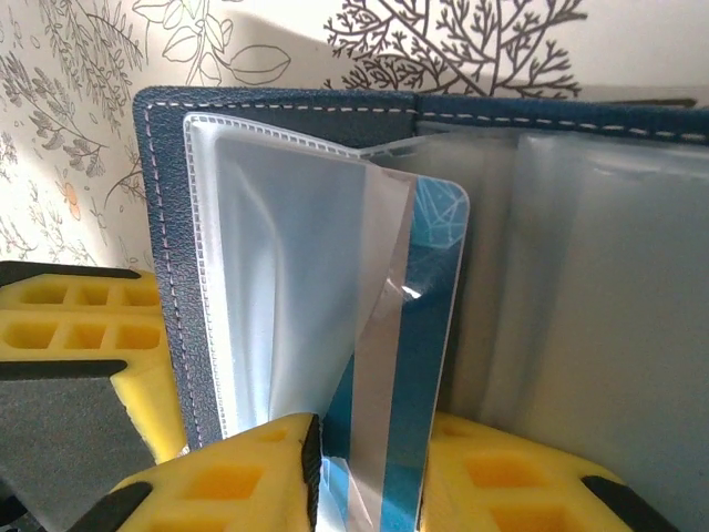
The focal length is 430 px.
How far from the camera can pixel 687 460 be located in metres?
0.060

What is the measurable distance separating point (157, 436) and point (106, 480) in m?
0.019

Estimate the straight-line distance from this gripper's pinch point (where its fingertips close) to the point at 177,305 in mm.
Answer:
51

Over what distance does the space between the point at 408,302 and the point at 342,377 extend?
0.022m

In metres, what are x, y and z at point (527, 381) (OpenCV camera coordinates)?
(0.029, 0.019, 0.072)

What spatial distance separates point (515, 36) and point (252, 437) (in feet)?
0.257

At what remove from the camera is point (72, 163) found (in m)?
0.184

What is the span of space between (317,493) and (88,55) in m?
0.156

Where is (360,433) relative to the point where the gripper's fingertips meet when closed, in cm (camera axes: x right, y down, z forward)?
(-0.1, -0.4, -1.1)

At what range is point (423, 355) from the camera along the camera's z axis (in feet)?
0.235

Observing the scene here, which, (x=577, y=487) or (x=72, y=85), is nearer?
(x=577, y=487)

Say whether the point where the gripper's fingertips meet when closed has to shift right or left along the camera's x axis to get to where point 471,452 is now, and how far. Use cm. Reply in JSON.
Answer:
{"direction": "right", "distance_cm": 1.7}

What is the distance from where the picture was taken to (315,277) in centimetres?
8.1

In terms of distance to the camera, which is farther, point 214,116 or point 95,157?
point 95,157

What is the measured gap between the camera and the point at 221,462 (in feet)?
0.231

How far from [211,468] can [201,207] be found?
1.97 inches

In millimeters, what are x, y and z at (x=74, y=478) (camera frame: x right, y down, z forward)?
(-71, 53, 108)

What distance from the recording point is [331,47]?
8.4 cm

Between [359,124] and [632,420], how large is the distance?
62 millimetres

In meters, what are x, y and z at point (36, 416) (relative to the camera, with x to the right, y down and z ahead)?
(-0.072, 0.034, 0.095)

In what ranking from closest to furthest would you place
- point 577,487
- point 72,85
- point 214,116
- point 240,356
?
point 577,487
point 214,116
point 240,356
point 72,85

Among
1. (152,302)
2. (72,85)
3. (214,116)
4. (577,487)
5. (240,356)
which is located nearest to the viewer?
(577,487)

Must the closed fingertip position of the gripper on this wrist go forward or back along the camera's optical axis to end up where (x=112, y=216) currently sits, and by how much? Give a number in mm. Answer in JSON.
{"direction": "forward", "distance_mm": 80}

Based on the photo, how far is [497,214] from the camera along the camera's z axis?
67 mm

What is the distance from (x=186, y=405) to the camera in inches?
4.40

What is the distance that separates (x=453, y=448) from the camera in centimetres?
7.2
